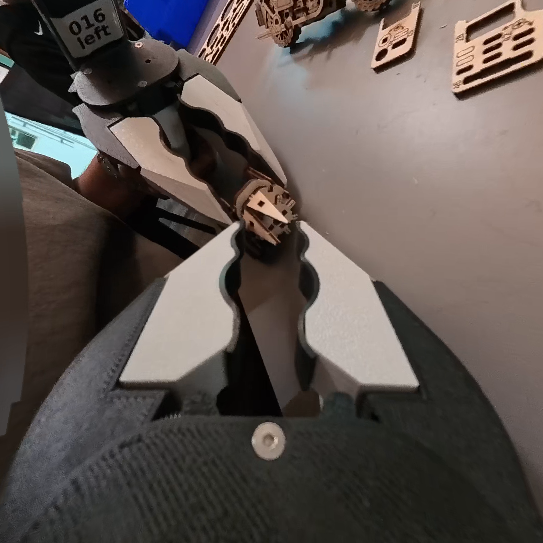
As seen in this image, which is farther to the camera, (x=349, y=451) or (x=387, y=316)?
(x=387, y=316)

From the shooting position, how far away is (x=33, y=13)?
30.32 inches

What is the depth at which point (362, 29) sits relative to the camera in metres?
0.162

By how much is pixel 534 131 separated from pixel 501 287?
0.055 meters

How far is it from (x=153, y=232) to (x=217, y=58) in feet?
0.811

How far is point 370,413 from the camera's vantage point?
0.216ft

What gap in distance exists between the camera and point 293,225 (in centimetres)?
16.6

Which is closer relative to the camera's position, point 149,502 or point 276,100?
point 149,502

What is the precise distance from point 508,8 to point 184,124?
0.622 feet

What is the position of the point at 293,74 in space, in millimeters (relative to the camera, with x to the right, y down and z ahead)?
(17, -155, 207)

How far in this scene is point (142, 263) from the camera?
0.860 ft

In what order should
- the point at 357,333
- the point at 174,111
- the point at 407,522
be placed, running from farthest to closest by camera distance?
the point at 174,111, the point at 357,333, the point at 407,522

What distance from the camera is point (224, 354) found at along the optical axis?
0.235ft

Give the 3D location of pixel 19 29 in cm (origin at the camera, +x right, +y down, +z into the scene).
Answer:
(-76.4, -73.3, 78.4)

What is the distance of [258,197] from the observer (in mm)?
148

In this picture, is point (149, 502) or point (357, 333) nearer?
point (149, 502)

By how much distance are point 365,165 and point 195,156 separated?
0.144 metres

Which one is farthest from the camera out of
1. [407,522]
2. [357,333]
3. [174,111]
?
[174,111]

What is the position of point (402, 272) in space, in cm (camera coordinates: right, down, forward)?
(5.4, 0.0, 11.7)

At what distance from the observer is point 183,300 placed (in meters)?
0.086

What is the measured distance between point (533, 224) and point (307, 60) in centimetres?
18.9

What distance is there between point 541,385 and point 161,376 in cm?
10.2

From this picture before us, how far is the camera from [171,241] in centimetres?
41.3
